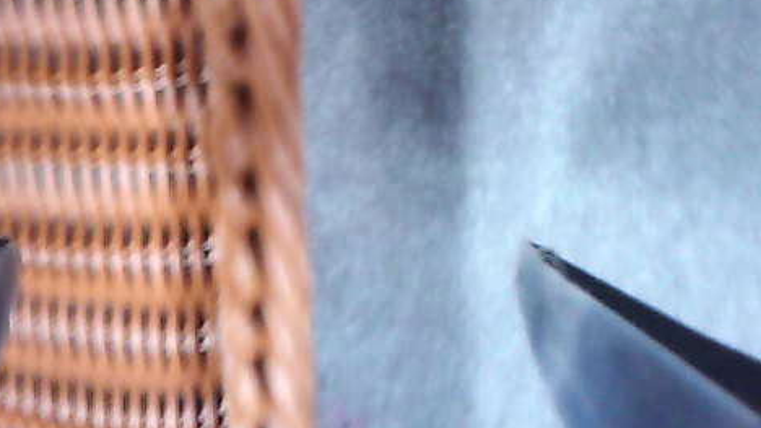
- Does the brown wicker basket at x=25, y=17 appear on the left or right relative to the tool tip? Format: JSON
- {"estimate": "left"}
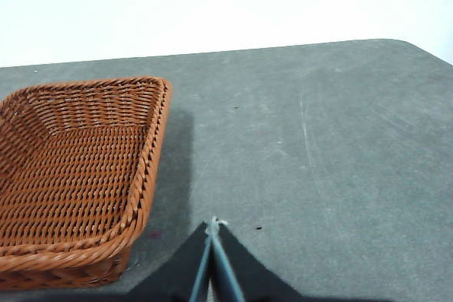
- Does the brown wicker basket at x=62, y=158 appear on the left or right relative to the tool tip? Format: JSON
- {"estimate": "left"}
